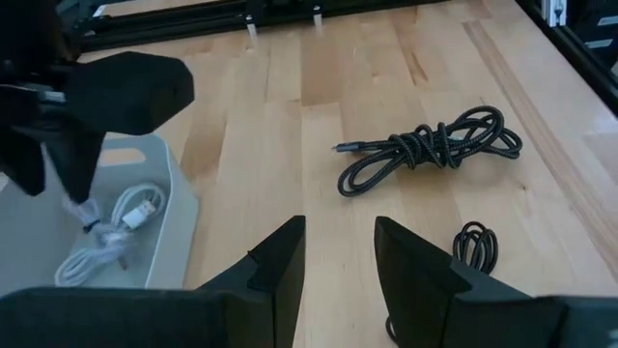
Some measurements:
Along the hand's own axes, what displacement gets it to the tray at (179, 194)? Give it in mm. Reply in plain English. Using the gripper's own axes, the move from the fingertips to the tray at (179, 194) is 128 mm left, 53 mm down and 157 mm forward.
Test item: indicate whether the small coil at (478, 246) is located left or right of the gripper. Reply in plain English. For alignment with the small coil at (478, 246), the direction of travel is right.
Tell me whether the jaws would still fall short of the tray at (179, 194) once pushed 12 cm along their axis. yes
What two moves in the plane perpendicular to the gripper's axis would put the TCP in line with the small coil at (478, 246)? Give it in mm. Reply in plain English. The in-plane displacement from the gripper axis to the small coil at (478, 246) amounts to 125 mm right and 83 mm down.
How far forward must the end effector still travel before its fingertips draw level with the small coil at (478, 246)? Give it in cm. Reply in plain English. The fingertips would draw level with the small coil at (478, 246) after a forward move of 12.3 cm.
